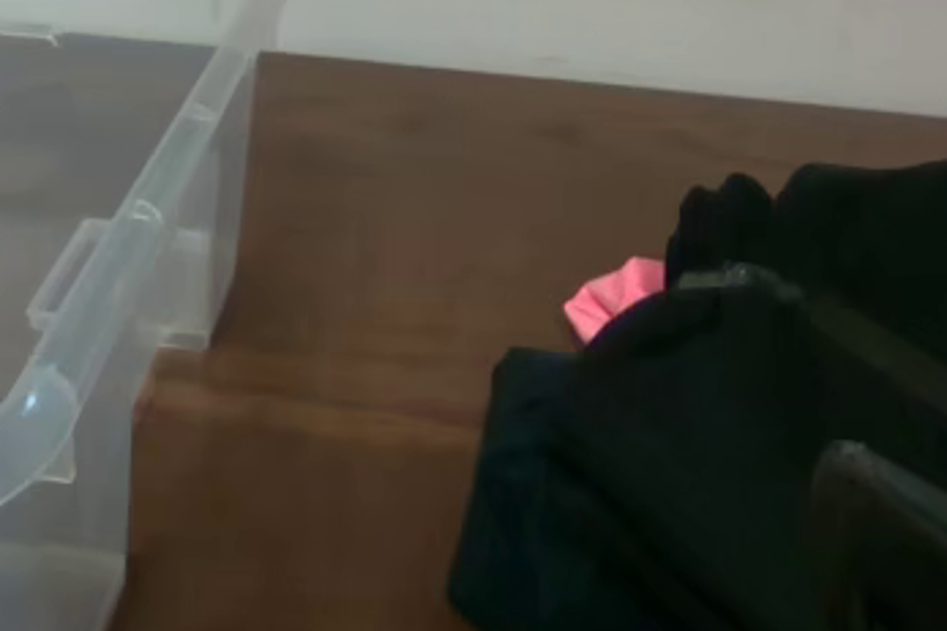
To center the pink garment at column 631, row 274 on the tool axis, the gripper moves 11 centimeters to the right and 11 centimeters down.
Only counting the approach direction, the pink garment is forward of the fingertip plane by 24 centimeters.
